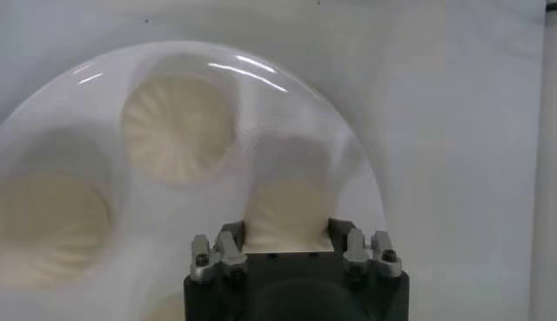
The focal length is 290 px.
camera depth of the plate at (357, 157) = 24.0 centimeters
depth to pixel (399, 191) = 26.8 centimeters
pixel (417, 203) compared to pixel (290, 205), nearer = pixel (290, 205)
pixel (229, 108) observed depth = 23.5 centimeters
camera-to-pixel (29, 131) distance = 20.4 centimeters
pixel (42, 211) range from camera = 20.3 centimeters
